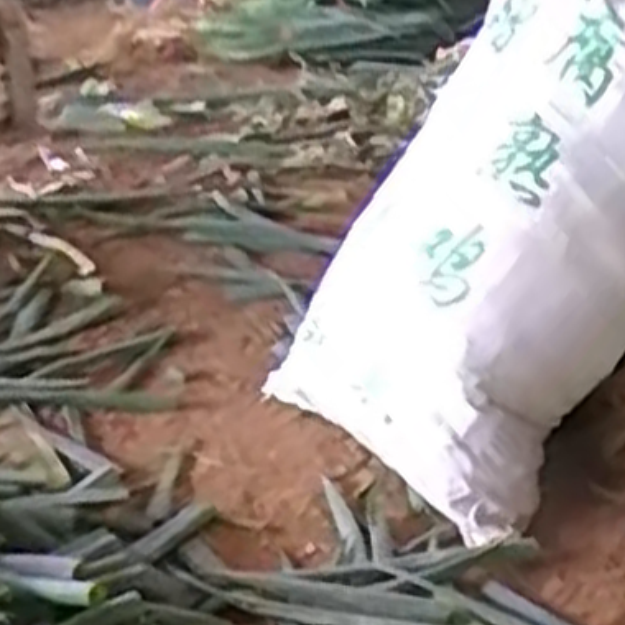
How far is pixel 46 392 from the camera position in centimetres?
164.3

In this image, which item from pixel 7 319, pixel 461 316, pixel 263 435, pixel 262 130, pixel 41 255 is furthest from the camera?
pixel 262 130

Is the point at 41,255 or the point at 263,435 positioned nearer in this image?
the point at 263,435

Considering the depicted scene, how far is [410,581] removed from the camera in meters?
1.24

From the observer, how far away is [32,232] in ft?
6.96

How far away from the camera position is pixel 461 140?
1352 mm

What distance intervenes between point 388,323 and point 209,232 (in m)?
0.83

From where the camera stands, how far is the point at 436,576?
125.5 cm

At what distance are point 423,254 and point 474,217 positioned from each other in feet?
0.23

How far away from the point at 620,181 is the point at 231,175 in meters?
1.33

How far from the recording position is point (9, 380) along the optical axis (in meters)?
1.65

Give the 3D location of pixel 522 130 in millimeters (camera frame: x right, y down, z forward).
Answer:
(235, -203, 1330)

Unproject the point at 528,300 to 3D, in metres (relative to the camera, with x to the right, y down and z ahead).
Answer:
(0.240, -0.014, 1.304)

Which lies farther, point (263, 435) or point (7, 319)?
point (7, 319)

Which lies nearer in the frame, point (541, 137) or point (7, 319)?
point (541, 137)

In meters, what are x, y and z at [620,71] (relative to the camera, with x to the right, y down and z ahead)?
(0.345, -0.269, 1.323)

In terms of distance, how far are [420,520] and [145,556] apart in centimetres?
31.8

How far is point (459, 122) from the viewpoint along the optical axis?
136.7 centimetres

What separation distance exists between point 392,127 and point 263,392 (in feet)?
4.33

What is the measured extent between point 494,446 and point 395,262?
0.24 meters

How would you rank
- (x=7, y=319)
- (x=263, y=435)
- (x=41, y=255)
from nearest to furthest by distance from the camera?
(x=263, y=435), (x=7, y=319), (x=41, y=255)

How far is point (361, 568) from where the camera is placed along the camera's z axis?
49.81 inches

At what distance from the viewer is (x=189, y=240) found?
2123 mm
